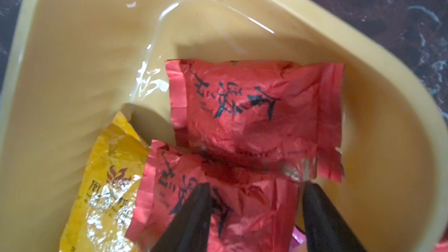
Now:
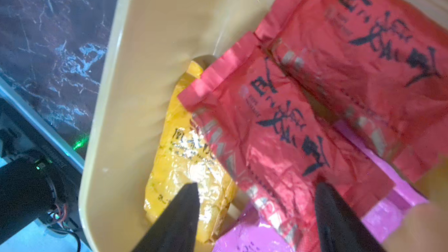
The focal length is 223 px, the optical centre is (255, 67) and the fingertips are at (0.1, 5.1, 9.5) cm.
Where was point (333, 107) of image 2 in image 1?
[231, 164]
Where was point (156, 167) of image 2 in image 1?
[72, 218]
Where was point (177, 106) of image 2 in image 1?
[97, 157]
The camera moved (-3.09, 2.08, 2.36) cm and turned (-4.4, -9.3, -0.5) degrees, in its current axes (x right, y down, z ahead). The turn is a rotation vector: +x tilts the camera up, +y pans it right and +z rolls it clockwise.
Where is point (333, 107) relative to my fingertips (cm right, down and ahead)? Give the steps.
In image 1: (231, 164)
Lens distortion: small
With the camera's turn undone = (231, 164) rotated by (4.4, 9.3, 0.5) degrees = (267, 144)
Disparity in x = 267 − 333 = -66 px
Pixels from centre = 267 − 255 = 12 px
Depth = (focal length × move right − pixels from centre × move ahead) / disparity = (223 × (-3.09) − 12 × 2.36) / (-66) = (-689.07 − 28.32) / (-66) = -717.39 / (-66) = 10.9 cm
Right of the camera ≈ 3.8 cm
Down from the camera ≈ 1.8 cm
Offset = (right, down, depth) − fingertips = (3.8, 1.8, 10.9) − (0.1, 5.1, 9.5) = (3.7, -3.3, 1.4) cm
Between the fingers? no
